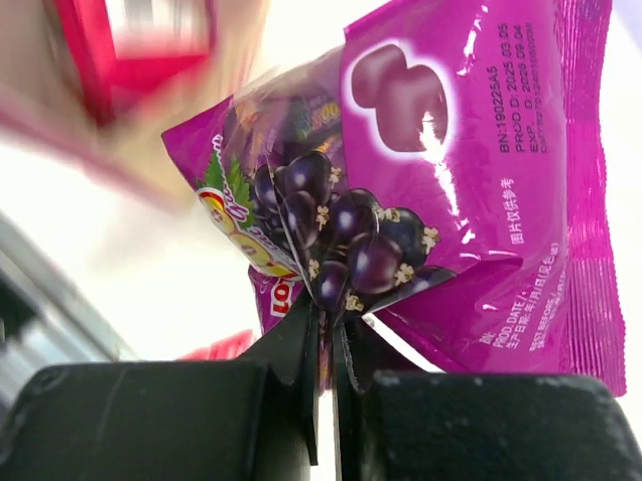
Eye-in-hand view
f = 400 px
Taking depth into account, what's the distance between the spot at (277, 231) and the spot at (588, 241)?
(1) 10.0 cm
(2) 4.1 cm
(3) 6.4 cm
-> 1
Estimate the distance from the camera to the spot at (588, 241).
(1) 12.6 cm
(2) 21.1 cm
-> 1
How far is the spot at (442, 247) from where the picture was taken?
(1) 15.3 cm
(2) 9.5 cm
-> 2
